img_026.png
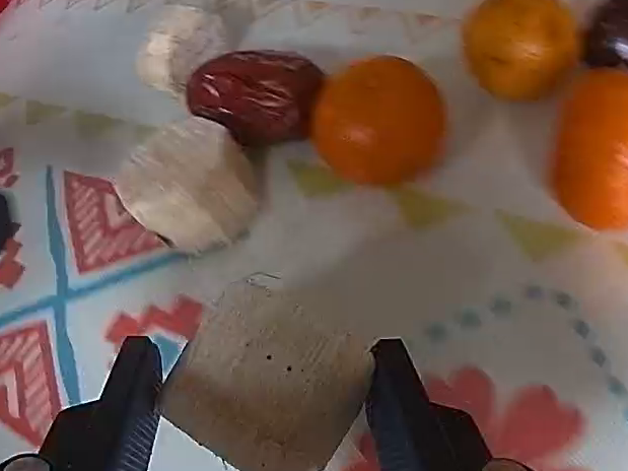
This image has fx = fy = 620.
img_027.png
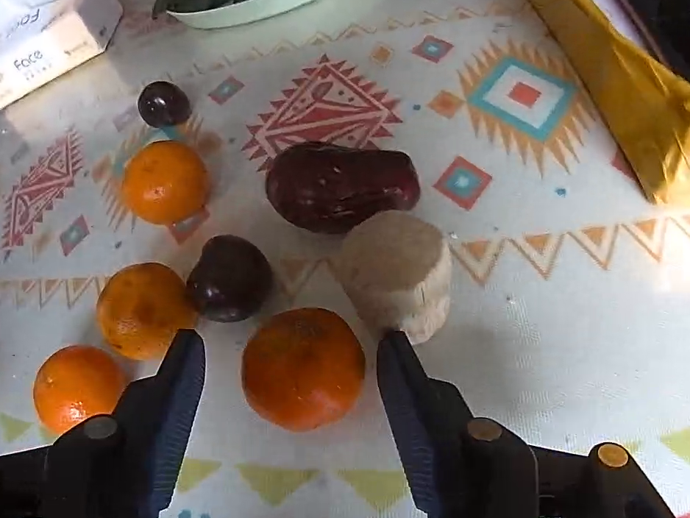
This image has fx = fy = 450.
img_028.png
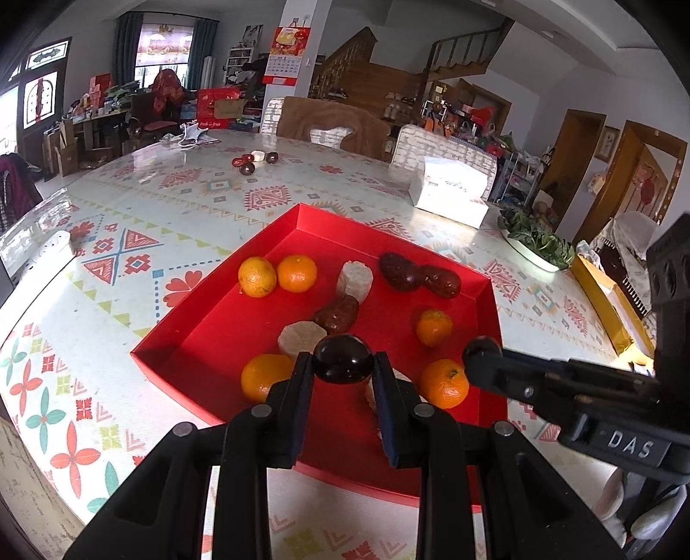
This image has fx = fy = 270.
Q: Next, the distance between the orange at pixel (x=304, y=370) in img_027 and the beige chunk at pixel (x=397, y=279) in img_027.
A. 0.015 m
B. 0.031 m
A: B.
